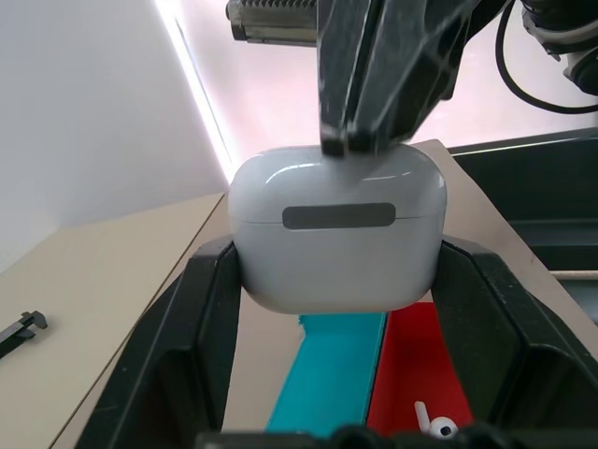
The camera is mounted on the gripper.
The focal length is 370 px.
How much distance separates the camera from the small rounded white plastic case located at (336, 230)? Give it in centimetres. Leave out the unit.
8.6
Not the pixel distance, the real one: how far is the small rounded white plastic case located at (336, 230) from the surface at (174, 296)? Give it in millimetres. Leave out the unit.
38
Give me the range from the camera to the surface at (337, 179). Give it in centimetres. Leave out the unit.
8.2
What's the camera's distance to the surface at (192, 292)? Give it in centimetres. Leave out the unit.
7.0
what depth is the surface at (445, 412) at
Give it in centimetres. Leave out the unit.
20.5
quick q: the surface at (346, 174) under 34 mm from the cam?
No.
